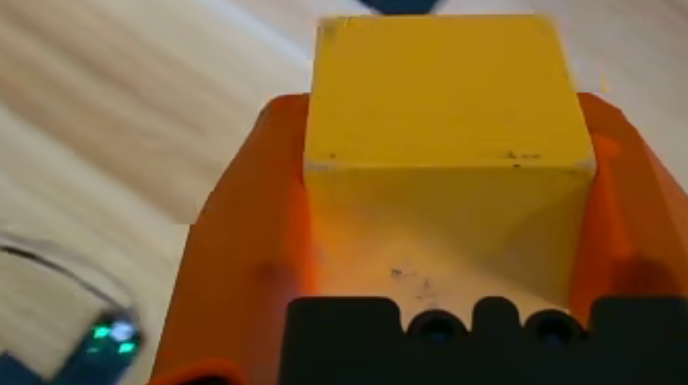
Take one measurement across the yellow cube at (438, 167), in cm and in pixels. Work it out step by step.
Physical span ~ 4.2 cm
Endpoints: (305, 169), (594, 165)
Span in pixels = sqrt((594 - 305)**2 + (169 - 165)**2) = 289 px
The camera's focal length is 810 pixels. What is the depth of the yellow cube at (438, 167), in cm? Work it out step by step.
Depth = focal length * physical span / span in pixels = 810 * 4.2 / 289 = 11.8 cm
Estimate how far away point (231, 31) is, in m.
0.29
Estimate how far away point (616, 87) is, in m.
0.28
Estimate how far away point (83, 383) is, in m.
0.34
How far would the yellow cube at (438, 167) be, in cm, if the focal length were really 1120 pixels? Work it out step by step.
Depth = focal length * physical span / span in pixels = 1120 * 4.2 / 289 = 16.3 cm
